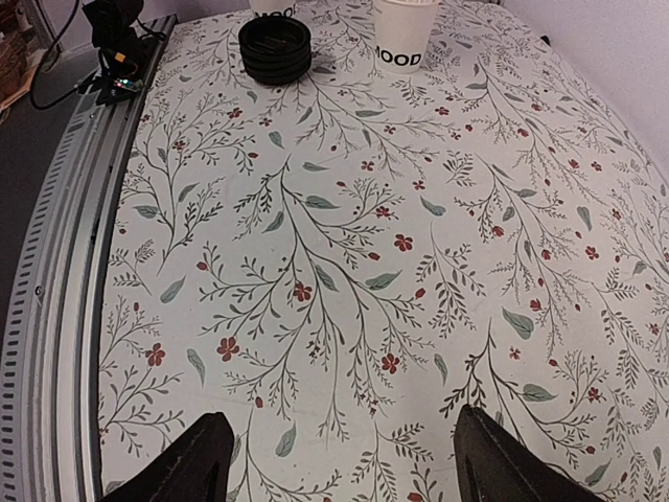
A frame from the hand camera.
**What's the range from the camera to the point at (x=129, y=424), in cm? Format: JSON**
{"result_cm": 22.3}

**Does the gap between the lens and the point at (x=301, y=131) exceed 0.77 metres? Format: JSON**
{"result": false}

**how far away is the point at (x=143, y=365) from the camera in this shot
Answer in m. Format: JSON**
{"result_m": 0.247}

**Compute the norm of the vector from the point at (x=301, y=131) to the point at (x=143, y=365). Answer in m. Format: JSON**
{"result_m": 0.282}

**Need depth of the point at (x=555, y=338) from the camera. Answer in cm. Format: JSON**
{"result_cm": 25.6}

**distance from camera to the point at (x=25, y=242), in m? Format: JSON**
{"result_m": 0.306}

